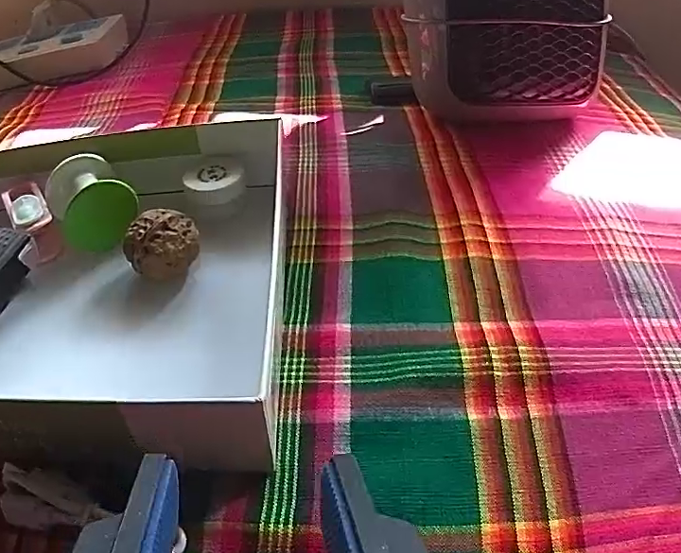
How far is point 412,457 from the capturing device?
0.541ft

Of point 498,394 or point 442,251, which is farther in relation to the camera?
point 442,251

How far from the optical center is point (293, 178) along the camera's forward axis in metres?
0.276

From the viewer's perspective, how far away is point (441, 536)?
0.480 feet

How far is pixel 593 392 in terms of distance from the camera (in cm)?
18.0

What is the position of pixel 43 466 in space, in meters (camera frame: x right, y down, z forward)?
(-0.090, 0.058, 0.155)

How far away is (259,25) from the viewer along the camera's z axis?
1.525 feet

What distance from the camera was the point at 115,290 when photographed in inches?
8.50

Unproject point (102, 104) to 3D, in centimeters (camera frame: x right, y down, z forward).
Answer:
(-15.5, -11.9, 35.5)

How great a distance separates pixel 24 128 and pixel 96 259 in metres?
0.177

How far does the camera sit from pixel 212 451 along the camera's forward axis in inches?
5.93

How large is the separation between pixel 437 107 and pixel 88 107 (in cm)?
22.7

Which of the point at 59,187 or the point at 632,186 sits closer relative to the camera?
the point at 59,187

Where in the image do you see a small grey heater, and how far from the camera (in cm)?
(508, 6), 26.5 cm

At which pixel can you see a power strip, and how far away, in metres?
(21, 57), 0.396 metres

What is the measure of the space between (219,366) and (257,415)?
5.3cm

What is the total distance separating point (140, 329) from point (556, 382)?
147mm

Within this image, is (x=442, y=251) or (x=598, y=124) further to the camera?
(x=598, y=124)

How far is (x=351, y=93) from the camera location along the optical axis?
0.354 m
